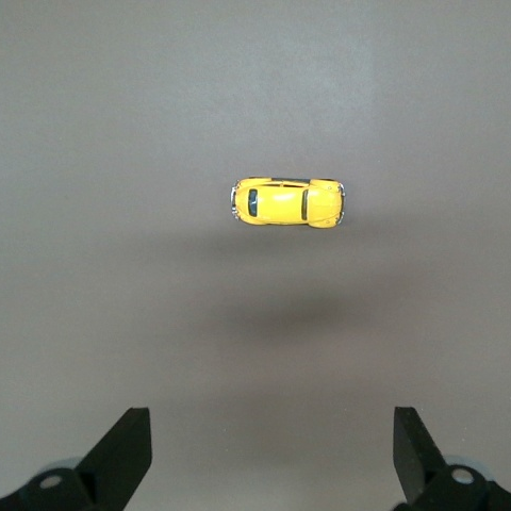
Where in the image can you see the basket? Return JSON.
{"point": null}

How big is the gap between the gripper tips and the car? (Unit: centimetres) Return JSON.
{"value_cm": 24.7}

